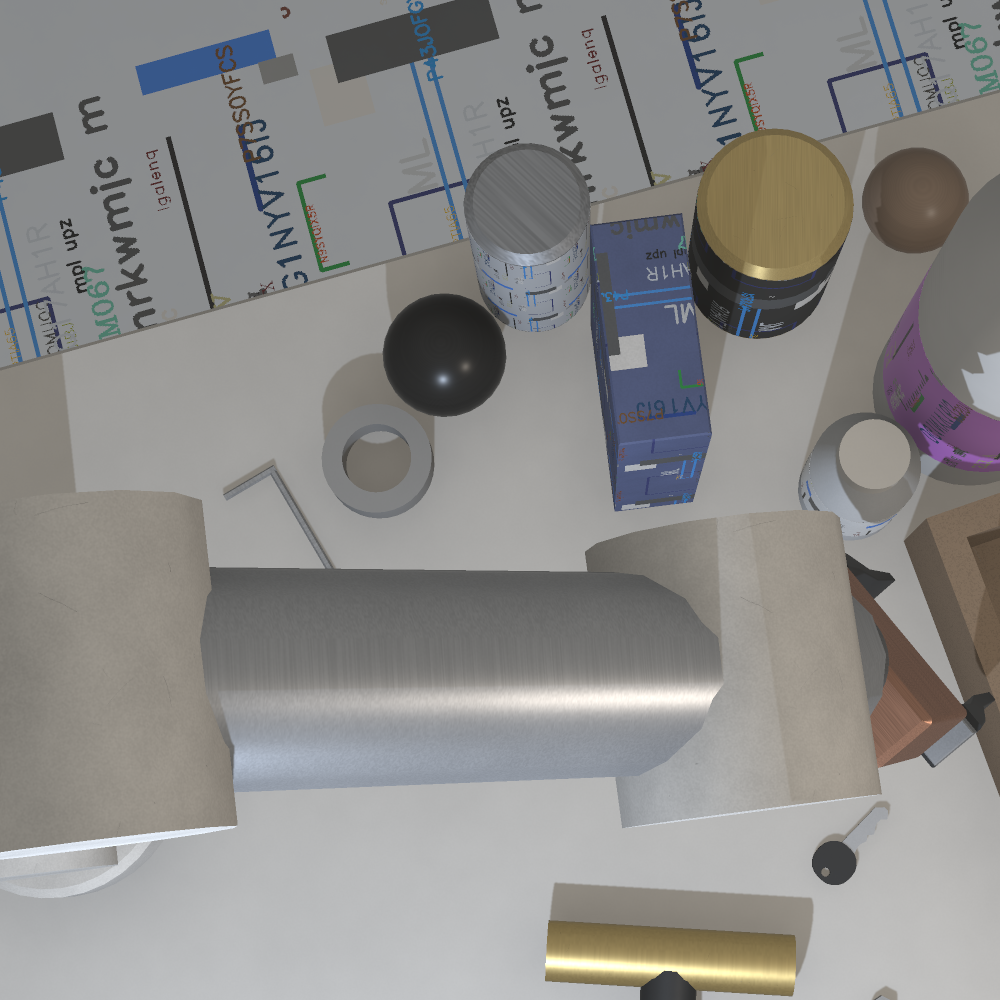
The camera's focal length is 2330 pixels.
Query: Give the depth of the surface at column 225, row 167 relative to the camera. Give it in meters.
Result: 1.781 meters
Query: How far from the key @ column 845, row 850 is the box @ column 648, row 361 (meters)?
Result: 0.275 meters
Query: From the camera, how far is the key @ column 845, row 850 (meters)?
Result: 1.055 meters
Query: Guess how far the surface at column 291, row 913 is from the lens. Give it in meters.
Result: 1.064 meters
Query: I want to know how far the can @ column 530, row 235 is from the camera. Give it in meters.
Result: 0.969 meters
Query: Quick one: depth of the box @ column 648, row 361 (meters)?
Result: 0.911 meters
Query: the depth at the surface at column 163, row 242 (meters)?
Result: 1.774 meters
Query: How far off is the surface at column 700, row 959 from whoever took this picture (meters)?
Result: 1.028 meters
